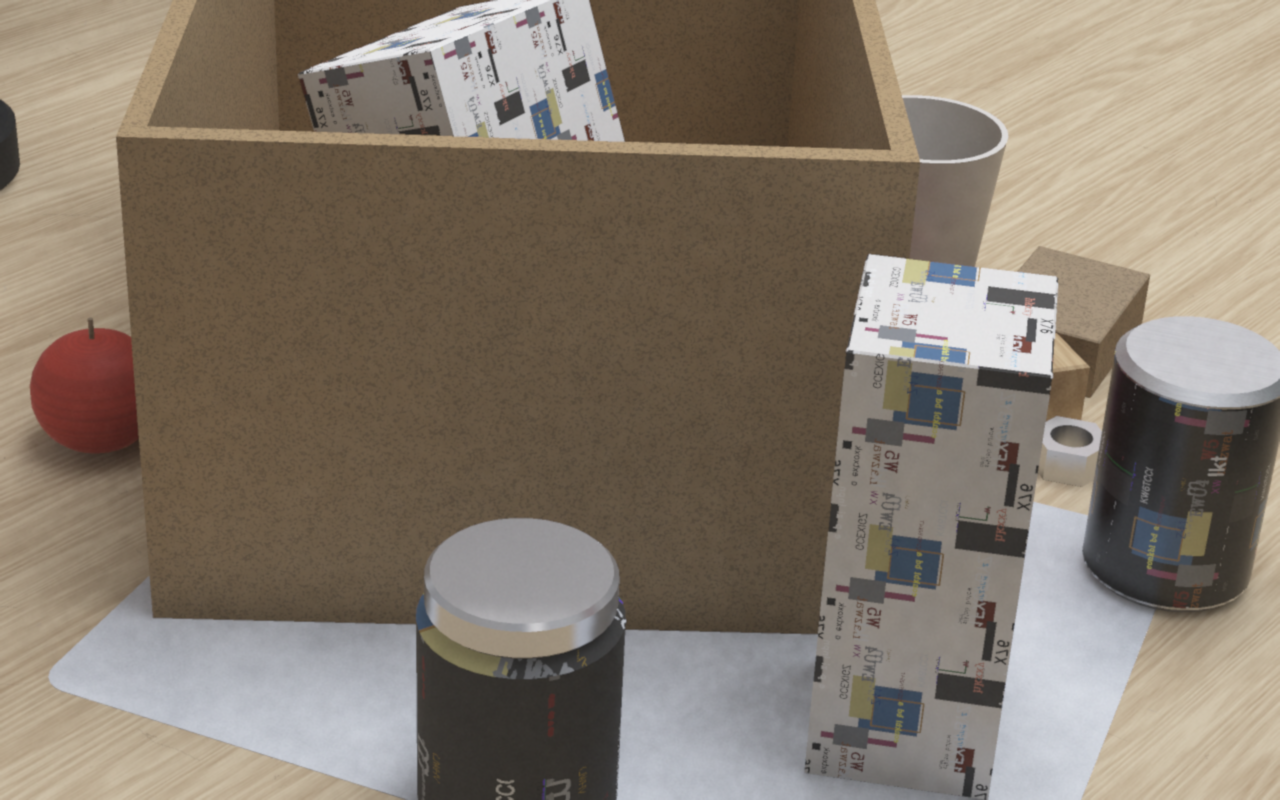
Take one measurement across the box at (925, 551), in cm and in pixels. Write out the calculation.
Actual size: about 20.3 cm
Edges: (896, 786), (961, 266)
Size in pixels = sqrt((961 - 896)^2 + (786 - 266)^2) = 524 px
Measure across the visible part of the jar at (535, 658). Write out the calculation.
Actual size: about 7.4 cm
Edges: (416, 658), (623, 658)
Size in pixels = 623 - 416 = 207 px
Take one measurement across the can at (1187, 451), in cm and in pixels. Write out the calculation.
Actual size: about 12.6 cm
Edges: (1161, 609), (1210, 319)
Size in pixels = sqrt((1210 - 1161)^2 + (609 - 319)^2) = 294 px
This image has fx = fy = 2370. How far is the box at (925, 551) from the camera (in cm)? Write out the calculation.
Depth = focal length * actual size / size in pixels = 2370 * 20.3 / 524 = 91.8 cm
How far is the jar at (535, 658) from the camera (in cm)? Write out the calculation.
Depth = focal length * actual size / size in pixels = 2370 * 7.4 / 207 = 84.7 cm
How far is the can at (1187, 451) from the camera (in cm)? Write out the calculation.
Depth = focal length * actual size / size in pixels = 2370 * 12.6 / 294 = 101.6 cm
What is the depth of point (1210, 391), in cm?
97.2
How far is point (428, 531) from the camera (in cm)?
97.2
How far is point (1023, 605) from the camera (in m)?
1.026
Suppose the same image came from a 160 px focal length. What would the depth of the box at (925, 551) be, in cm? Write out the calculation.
Depth = focal length * actual size / size in pixels = 160 * 20.3 / 524 = 6.2 cm
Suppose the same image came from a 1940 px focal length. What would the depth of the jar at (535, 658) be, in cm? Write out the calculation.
Depth = focal length * actual size / size in pixels = 1940 * 7.4 / 207 = 69.4 cm
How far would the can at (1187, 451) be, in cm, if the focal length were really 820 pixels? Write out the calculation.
Depth = focal length * actual size / size in pixels = 820 * 12.6 / 294 = 35.1 cm
